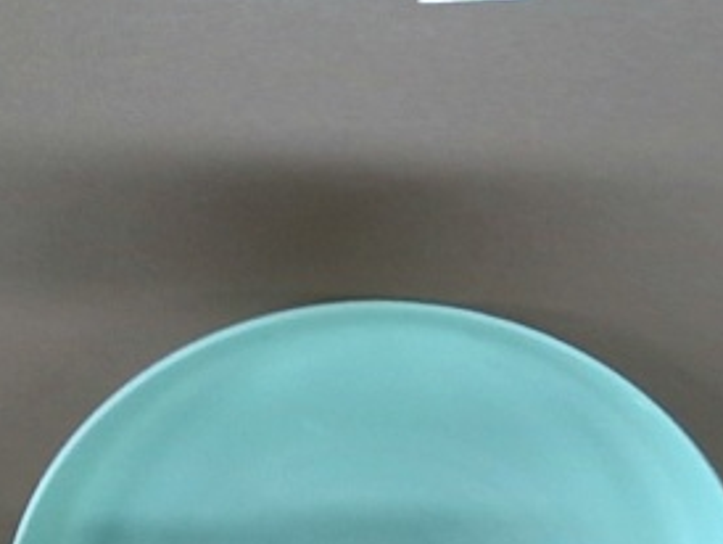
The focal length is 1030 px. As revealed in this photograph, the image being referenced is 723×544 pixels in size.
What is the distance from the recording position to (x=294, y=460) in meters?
0.25

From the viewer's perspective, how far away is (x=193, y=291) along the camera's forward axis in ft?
0.79

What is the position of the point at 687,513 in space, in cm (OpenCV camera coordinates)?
(7.7, 5.8, 24.2)

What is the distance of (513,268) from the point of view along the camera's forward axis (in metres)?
0.24

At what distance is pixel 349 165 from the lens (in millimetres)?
237

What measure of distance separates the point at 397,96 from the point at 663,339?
0.09 metres

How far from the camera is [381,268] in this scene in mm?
242

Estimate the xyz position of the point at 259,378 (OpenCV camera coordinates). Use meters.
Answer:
(-0.024, 0.025, 0.239)

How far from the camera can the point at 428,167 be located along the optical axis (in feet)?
0.78

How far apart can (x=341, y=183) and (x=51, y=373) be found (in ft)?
0.28

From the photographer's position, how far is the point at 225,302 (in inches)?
9.56

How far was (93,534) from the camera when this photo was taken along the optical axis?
24.4 cm

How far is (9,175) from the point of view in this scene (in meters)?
0.24

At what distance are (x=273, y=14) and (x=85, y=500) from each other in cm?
12.1

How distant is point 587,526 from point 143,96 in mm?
148

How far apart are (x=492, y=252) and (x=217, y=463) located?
83mm

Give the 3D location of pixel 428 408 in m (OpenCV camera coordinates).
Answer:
(0.016, 0.033, 0.243)

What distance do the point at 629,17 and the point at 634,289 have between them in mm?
61
